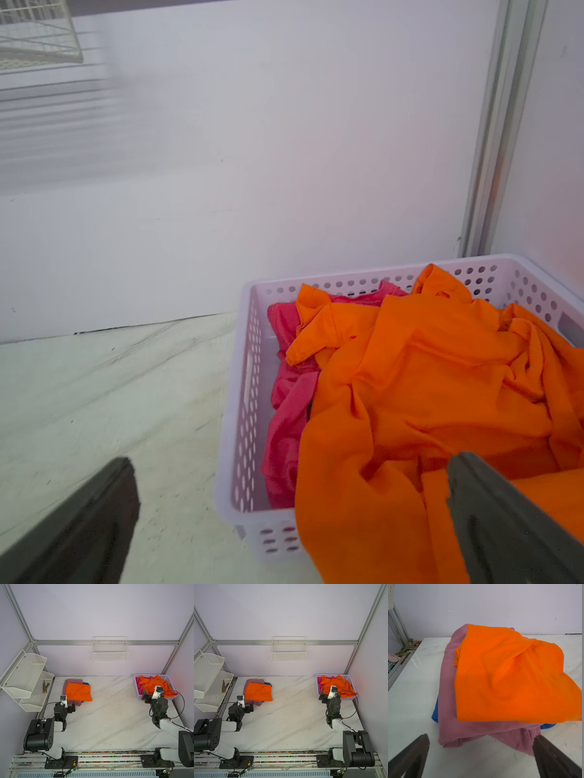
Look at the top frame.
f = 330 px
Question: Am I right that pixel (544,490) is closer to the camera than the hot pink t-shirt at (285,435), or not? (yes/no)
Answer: yes

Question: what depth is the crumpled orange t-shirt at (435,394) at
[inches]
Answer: 11.1 inches

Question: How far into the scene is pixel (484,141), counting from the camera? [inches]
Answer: 15.8 inches

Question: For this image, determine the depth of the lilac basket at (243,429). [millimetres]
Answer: 267 millimetres

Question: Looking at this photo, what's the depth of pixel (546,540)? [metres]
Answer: 0.066 metres

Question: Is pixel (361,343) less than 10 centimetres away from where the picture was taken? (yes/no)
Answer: no

